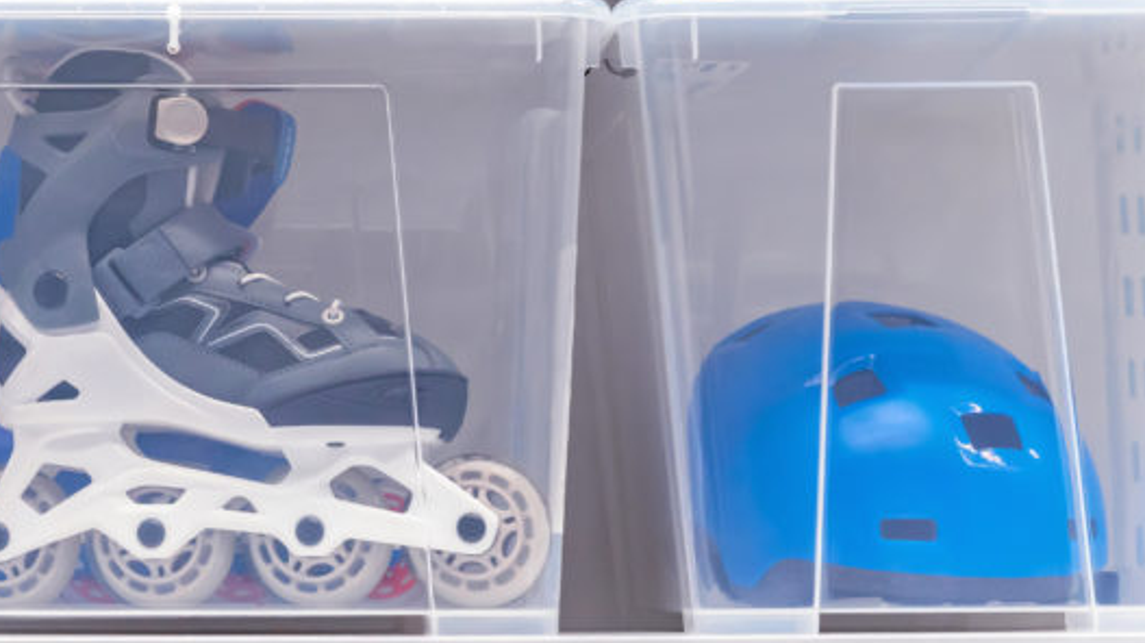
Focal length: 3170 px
**What's the 3D distance the spot at 492,133 to the plastic bin lid at pixel 168,9 in m?**
0.17

**Please report the distance between the lens and the plastic bin lid at pixel 168,9. I need it in m.**
1.47

**Tell me the distance from the viewpoint to the clear plastic storage bin at pixel 168,300. I need it in m.**
1.47

**The skate boot at pixel 203,383: less than 1 m from camera?**
No.

**Where along the depth axis is the spot at 492,133, counting from the camera in m?**
1.50

**What's the distance to the spot at 1057,57 from the camera position in m?**
1.50

